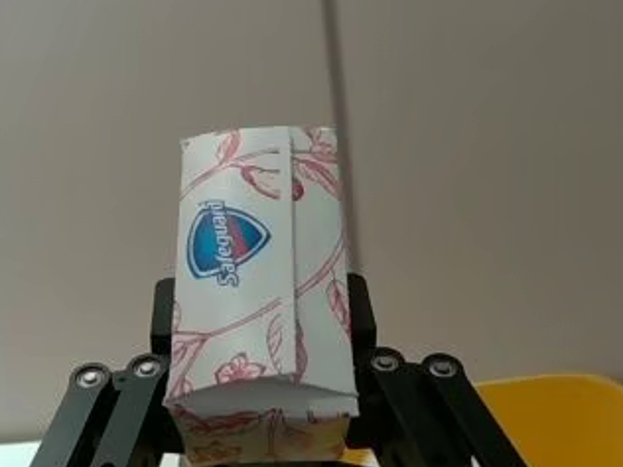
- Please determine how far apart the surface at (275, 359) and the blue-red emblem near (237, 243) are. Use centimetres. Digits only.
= 2.4
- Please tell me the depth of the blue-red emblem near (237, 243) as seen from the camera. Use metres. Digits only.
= 0.147
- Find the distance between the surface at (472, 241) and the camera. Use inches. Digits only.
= 20.2
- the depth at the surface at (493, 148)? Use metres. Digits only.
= 0.476
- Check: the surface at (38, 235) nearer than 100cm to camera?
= yes
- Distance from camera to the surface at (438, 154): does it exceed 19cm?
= yes
